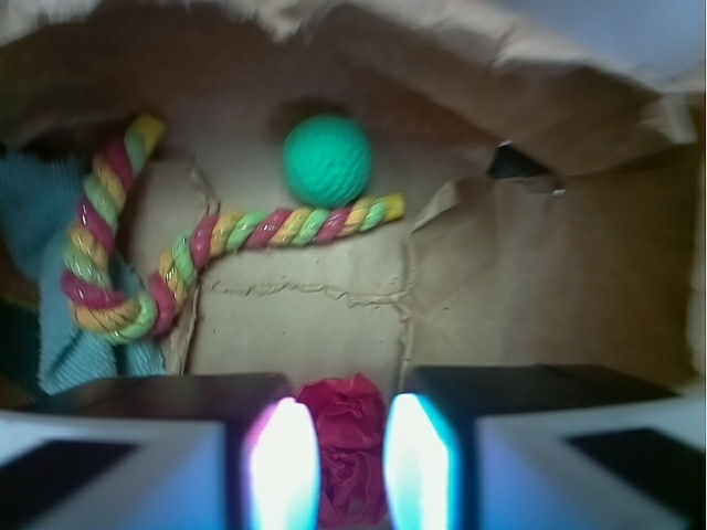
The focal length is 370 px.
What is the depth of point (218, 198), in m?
0.187
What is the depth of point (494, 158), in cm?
19.5
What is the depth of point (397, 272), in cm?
19.4
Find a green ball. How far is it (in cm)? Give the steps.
Position in the image: (327, 148)
Edges: (328, 115), (328, 208)
Size in pixels = 208 - 115 = 93 px
Physical size: about 4.1 cm
Depth = focal length * physical size / size in pixels = 370 * 4.1 / 93 = 16.3 cm
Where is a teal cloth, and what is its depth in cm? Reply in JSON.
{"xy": [40, 192], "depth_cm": 15.8}
